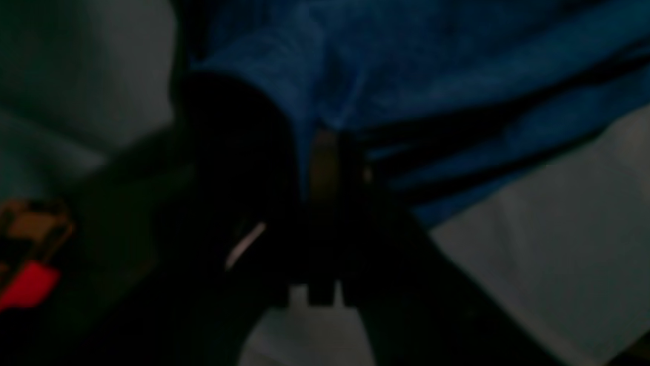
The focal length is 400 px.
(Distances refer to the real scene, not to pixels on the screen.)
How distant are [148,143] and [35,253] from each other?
48mm

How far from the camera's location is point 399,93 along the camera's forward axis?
0.527 feet

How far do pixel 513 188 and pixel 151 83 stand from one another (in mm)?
160

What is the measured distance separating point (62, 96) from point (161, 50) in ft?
0.115

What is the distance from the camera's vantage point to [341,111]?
15.2 centimetres

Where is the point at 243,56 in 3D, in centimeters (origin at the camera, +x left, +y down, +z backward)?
(2.6, -4.0, -12.8)

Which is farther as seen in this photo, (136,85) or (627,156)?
(627,156)

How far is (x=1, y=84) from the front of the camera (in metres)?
0.124

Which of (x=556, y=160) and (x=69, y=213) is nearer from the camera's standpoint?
(x=69, y=213)

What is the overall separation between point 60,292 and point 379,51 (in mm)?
142

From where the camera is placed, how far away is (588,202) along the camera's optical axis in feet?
0.663

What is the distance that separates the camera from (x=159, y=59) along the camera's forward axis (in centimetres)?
13.9

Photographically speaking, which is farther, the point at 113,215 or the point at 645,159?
the point at 645,159

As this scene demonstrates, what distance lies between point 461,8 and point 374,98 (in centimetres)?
5.7

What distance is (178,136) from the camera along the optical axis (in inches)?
5.54

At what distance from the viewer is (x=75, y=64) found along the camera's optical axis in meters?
0.131

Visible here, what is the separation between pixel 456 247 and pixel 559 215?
2.39 inches

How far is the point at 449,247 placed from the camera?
0.578 ft

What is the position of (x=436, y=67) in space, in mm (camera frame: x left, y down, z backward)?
(-45, -47, -167)

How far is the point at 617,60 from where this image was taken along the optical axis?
0.198 m

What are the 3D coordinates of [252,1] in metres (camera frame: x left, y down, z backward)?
(0.026, -0.065, -0.148)
